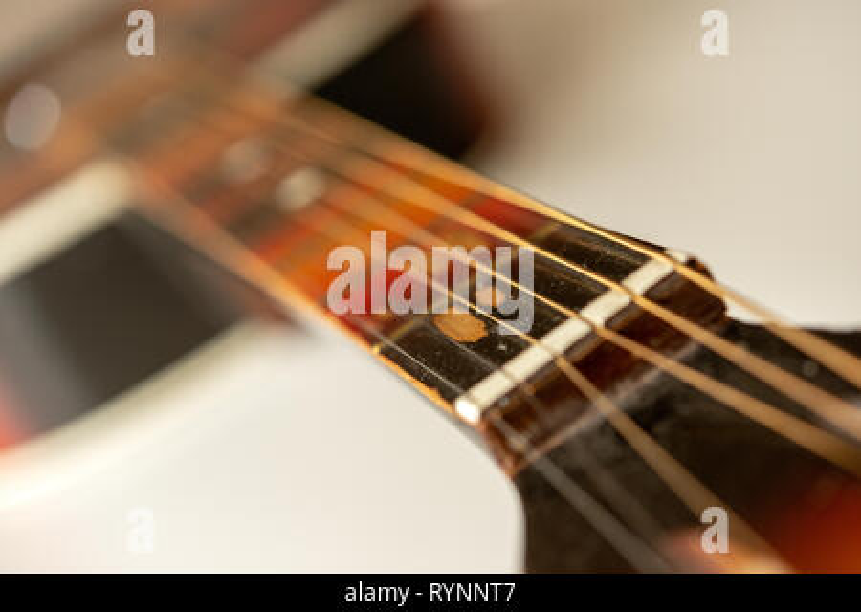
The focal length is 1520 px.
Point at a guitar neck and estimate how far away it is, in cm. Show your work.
Pixel: (425, 205)
Edges: (132, 125), (643, 366)
Span in pixels = sqrt((643 - 132)^2 + (366 - 125)^2) = 565 px
Physical span ≈ 13.0 cm
Distance = focal length * physical span / span in pixels = 1520 * 13.0 / 565 = 35.0 cm
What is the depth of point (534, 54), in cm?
40.5
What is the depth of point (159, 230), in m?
0.40
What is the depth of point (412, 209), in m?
0.36
